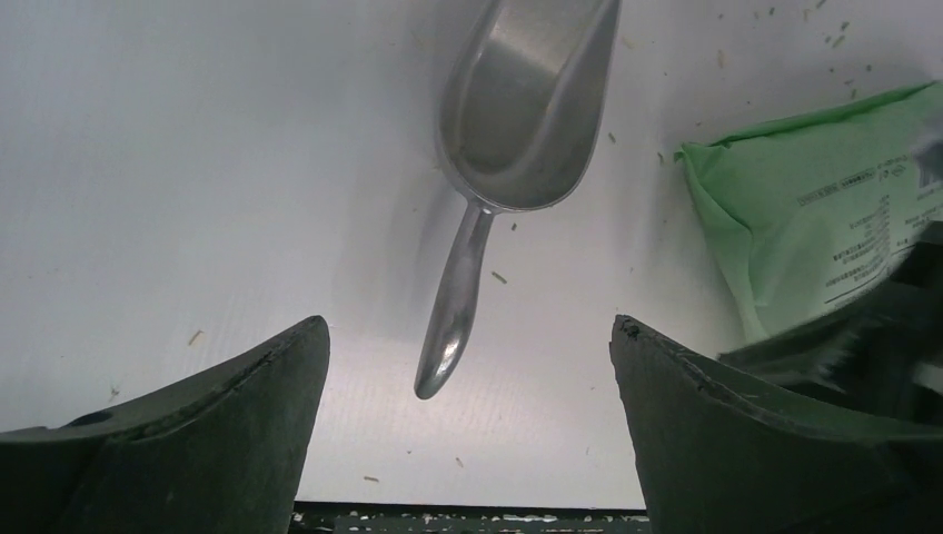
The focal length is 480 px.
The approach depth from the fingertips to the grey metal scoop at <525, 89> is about 15.8 cm.
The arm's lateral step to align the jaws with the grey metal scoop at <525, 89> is 3.0 cm to the right.
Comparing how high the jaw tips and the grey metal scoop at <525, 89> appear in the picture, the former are lower.
